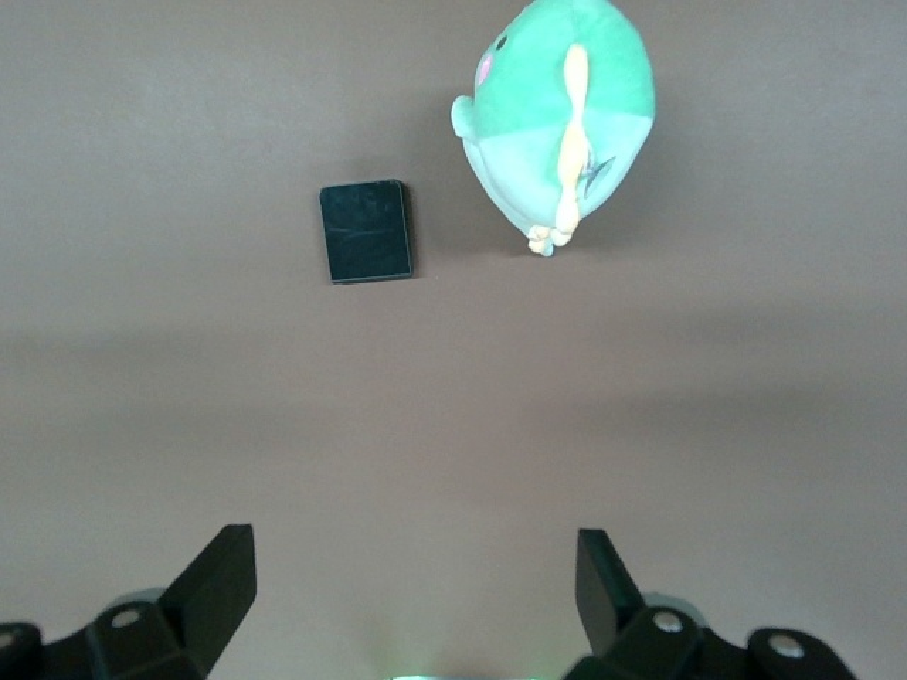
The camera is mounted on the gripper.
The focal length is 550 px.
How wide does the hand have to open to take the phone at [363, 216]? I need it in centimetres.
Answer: 7.2
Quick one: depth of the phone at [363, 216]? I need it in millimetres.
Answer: 471
